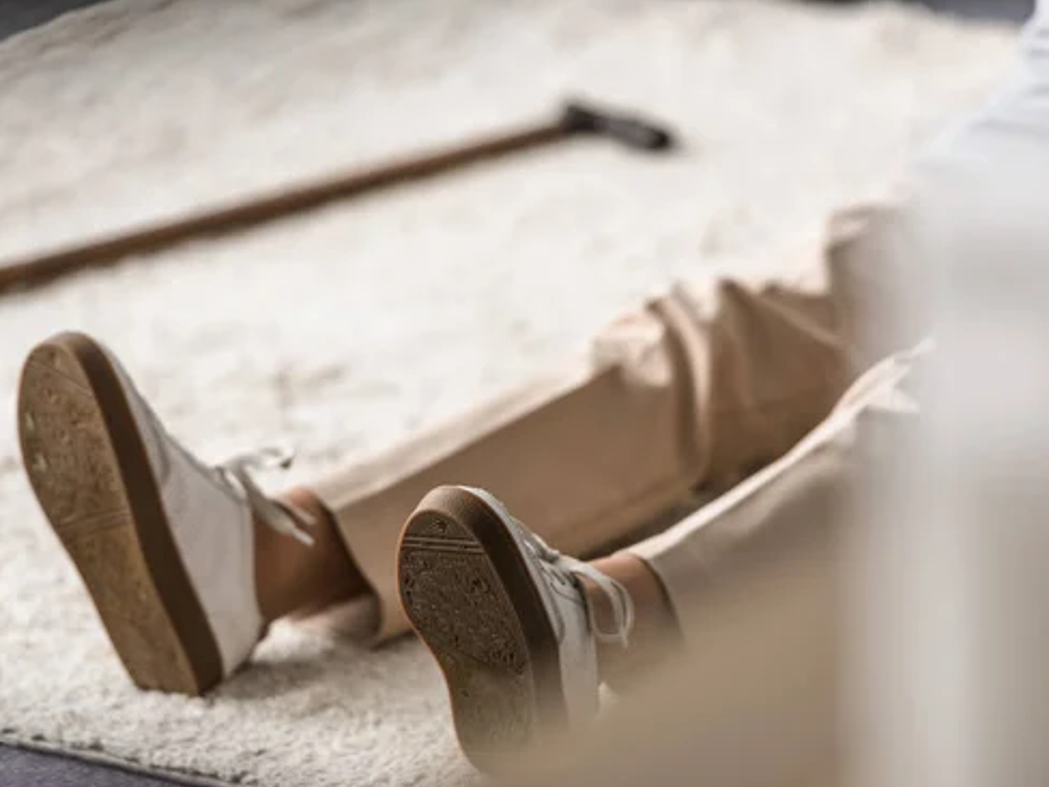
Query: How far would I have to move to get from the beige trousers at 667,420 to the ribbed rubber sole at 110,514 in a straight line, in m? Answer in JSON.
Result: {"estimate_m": 0.42}
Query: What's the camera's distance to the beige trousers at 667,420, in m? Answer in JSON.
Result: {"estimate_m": 2.08}
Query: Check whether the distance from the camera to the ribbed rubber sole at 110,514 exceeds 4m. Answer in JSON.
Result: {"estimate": false}
